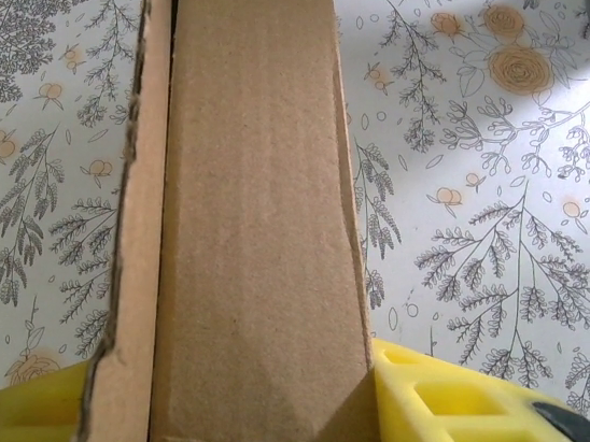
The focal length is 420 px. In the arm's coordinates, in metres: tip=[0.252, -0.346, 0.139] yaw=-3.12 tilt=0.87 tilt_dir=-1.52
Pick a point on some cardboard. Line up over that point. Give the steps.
Cardboard: pixel (258, 373)
Spot straight below the gripper: (257, 361)
Gap right in the image ~ 0.001 m
Gap up in the image ~ -0.003 m
Image right, in the arm's axes = (cos(yaw), sin(yaw)) = (cos(-3.12), sin(-3.12)) = (-1.000, -0.022)
Image up, in the arm's axes = (-sin(yaw), cos(yaw)) = (0.022, -1.000)
Move = gap right * image right + gap up * image up = 0.001 * (-1.000, -0.022) + (-0.003) * (0.022, -1.000) = (-0.001, 0.003) m
New position = tip + move = (0.252, -0.346) + (-0.001, 0.003) = (0.251, -0.343) m
Distance to move = sqrt((-0.001)**2 + 0.003**2) = 0.003 m
Lined up already (within 0.02 m)? 0.003 < 0.02, so yes
